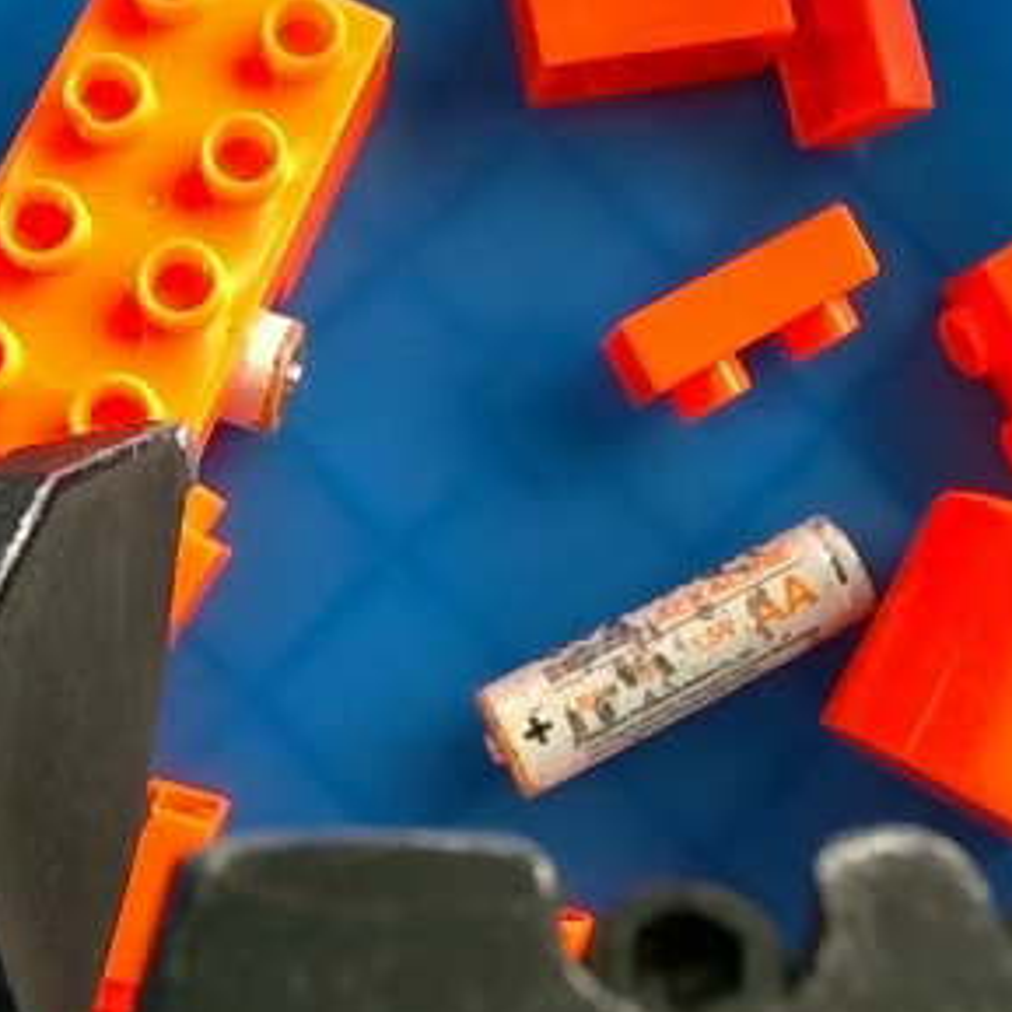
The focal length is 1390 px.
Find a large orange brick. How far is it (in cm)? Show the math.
Position in the image: (141, 183)
Edges: (12, 150), (281, 293)
Apparent span = √((281 - 12)² + (293 - 150)²) = 305 px
Real span ≈ 3.1 cm
Distance from the camera = focal length × real span / apparent span = 1390 × 3.1 / 305 = 14.1 cm
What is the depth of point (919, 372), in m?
0.168
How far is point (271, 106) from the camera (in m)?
0.146
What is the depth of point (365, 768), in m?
0.160
